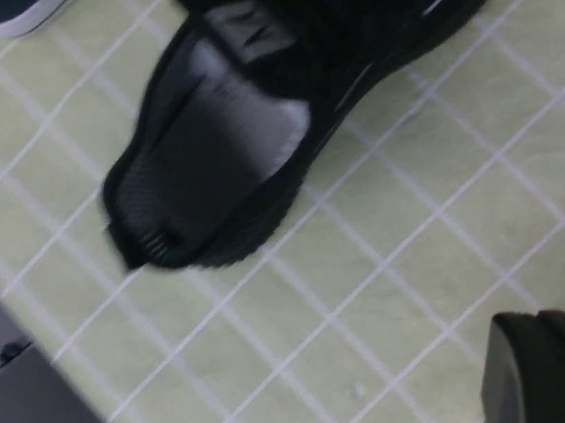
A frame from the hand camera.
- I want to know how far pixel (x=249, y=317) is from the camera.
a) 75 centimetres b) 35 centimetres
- b)
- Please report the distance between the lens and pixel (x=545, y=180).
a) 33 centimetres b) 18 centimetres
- a)
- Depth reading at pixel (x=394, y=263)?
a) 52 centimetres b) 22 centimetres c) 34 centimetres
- c)
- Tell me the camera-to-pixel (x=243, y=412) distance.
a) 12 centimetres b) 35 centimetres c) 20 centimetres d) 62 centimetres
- b)
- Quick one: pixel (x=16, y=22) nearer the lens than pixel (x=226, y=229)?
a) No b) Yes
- a)
